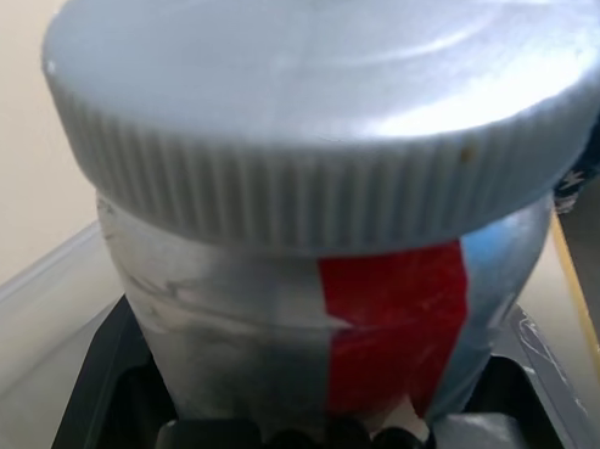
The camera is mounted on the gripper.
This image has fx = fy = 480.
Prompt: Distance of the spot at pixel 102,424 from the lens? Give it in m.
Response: 0.072 m

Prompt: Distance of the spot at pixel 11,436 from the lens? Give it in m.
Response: 0.179 m

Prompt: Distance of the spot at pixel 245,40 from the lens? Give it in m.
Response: 0.055 m

